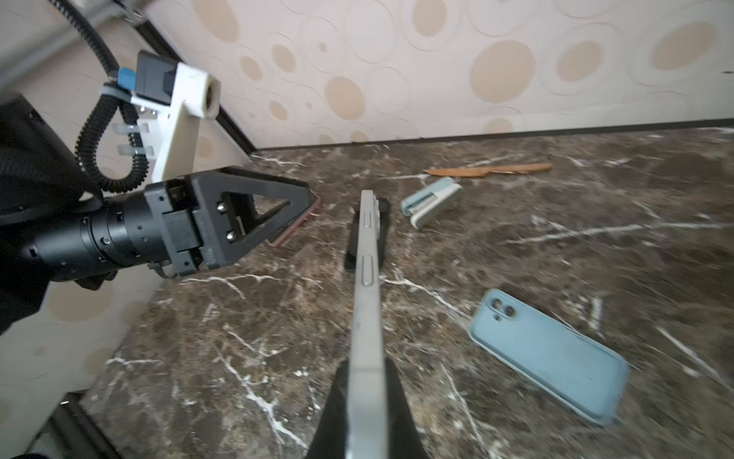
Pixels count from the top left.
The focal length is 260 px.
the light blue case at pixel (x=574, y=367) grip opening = 0.07 metres.
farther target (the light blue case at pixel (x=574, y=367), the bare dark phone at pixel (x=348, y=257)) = The bare dark phone.
